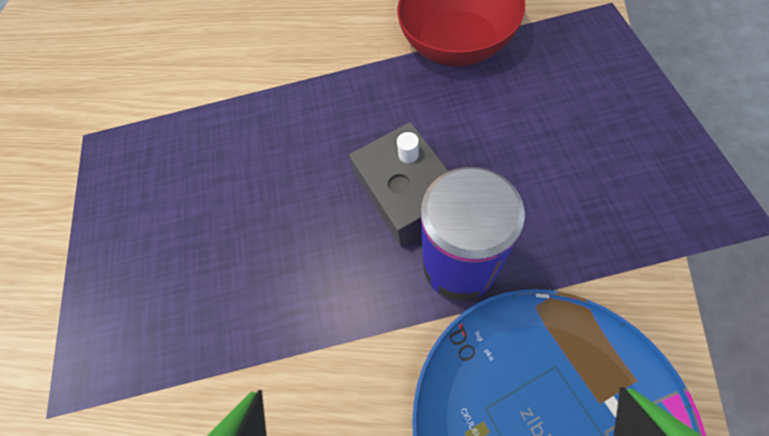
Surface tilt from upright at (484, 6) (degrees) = 40 deg
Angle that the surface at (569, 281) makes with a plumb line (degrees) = 88 deg
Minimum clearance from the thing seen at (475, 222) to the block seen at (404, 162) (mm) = 11 mm
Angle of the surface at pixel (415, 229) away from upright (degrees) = 0 deg
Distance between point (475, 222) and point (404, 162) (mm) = 136 mm
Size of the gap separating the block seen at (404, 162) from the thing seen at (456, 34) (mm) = 91 mm
